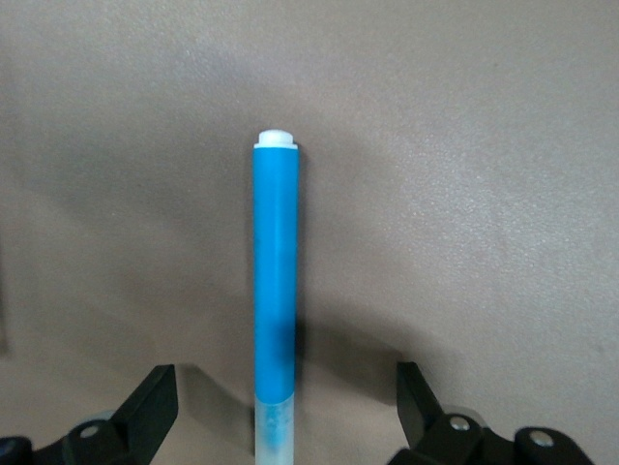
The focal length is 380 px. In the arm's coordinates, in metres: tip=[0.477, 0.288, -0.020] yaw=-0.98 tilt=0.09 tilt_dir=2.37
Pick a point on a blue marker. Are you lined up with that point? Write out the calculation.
Blue marker: pixel (276, 152)
Going straight down, the gripper lands at: (287, 370)
Offset right in the picture ≈ 0.002 m
Offset up in the picture ≈ 0.091 m
Picture right, in the arm's axes = (cos(yaw), sin(yaw)) = (cos(-0.98), sin(-0.98)) = (0.557, -0.830)
Picture up, in the arm's axes = (-sin(yaw), cos(yaw)) = (0.830, 0.557)
Move = offset right × picture right + offset up × picture up = 0.002 × (0.557, -0.830) + 0.091 × (0.830, 0.557) = (0.077, 0.049) m
Goal = tip + move = (0.477, 0.288) + (0.077, 0.049) = (0.554, 0.337) m
Length of the move = √(0.077² + 0.049²) = 0.091 m
Lined up (within 0.02 m)? 0.091 ≥ 0.02, so no
